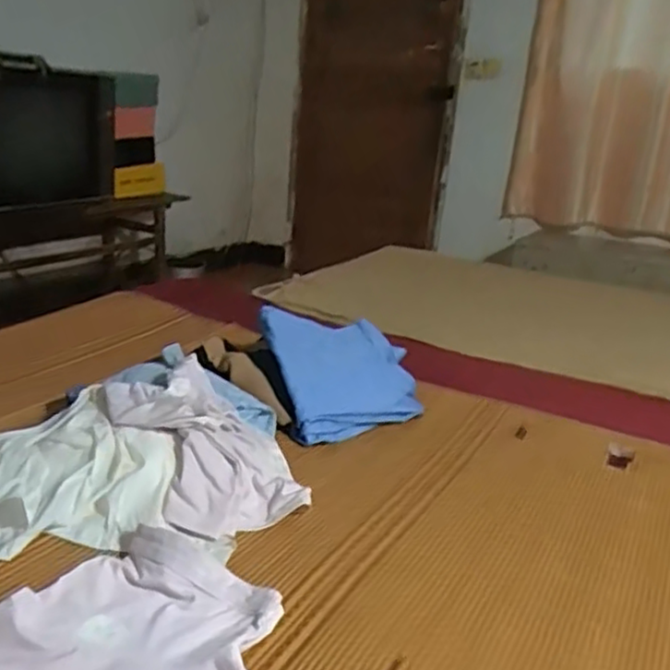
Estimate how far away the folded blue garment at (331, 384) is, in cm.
118.1
